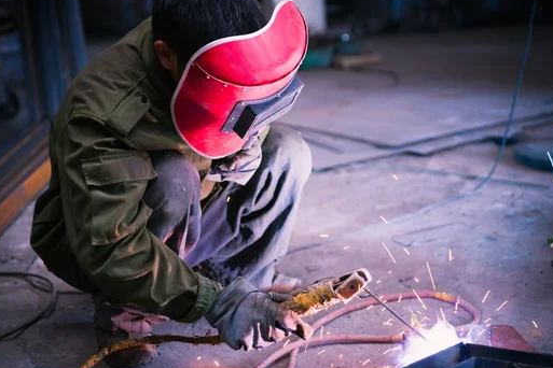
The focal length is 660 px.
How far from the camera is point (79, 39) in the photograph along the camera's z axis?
16.1 feet

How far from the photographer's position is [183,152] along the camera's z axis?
2.09 m

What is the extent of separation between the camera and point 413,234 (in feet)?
10.1

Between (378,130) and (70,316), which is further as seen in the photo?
(378,130)

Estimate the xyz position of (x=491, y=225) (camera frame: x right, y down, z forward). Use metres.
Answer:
(1.02, 0.20, 3.11)

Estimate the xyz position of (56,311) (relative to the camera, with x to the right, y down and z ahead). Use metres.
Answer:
(-0.85, 0.50, 2.56)

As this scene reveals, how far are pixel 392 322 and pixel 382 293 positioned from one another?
0.72 ft

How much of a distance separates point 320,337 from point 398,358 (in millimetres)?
270

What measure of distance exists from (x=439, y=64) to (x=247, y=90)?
6123mm

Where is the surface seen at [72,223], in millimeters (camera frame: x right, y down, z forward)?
(-570, 110, 1840)

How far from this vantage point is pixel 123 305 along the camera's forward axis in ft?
7.17

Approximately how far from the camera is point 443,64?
741 centimetres

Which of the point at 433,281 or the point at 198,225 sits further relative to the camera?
the point at 433,281

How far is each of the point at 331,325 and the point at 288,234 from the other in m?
0.37

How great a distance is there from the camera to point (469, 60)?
24.4 ft

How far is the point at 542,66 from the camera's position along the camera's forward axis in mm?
6688

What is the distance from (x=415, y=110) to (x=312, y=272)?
2.98 metres

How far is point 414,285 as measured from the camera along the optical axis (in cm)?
259

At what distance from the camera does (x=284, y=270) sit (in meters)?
2.79

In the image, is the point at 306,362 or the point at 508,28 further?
the point at 508,28

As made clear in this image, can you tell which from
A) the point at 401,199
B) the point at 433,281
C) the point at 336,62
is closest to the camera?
the point at 433,281

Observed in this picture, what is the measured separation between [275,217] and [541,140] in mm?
2647

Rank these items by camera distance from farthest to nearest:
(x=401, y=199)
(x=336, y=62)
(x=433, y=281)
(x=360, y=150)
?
(x=336, y=62)
(x=360, y=150)
(x=401, y=199)
(x=433, y=281)
